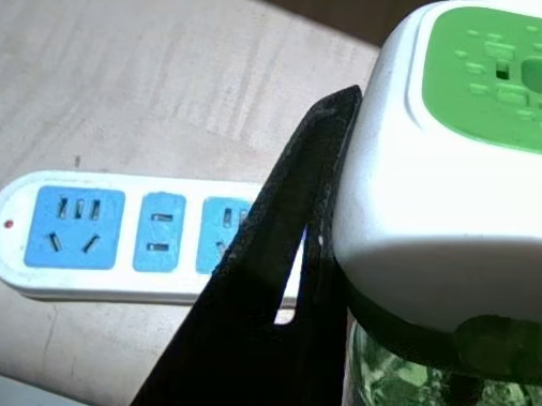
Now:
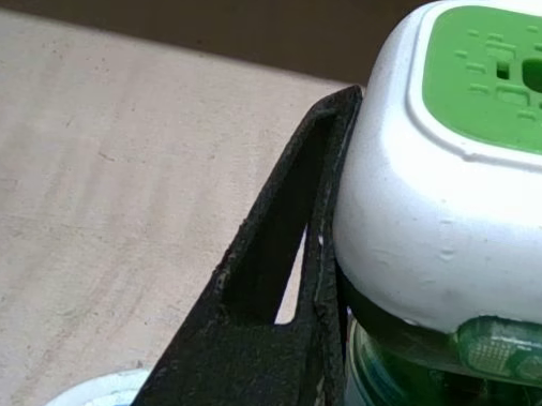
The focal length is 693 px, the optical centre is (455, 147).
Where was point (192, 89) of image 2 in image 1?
out of view
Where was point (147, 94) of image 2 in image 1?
out of view
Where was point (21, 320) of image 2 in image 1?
[22, 122]
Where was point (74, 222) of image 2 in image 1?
[55, 69]
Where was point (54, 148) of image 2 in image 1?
[49, 17]
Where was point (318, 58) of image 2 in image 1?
out of view
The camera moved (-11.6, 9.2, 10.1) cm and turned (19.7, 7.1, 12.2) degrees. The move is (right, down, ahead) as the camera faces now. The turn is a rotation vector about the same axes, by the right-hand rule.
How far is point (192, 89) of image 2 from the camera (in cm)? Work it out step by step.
Match in image 1: out of view, so can't triangulate
Depth by eye ≈ 21.9 cm
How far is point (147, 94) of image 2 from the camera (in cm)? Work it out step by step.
Match in image 1: out of view, so can't triangulate
Depth by eye ≈ 21.3 cm
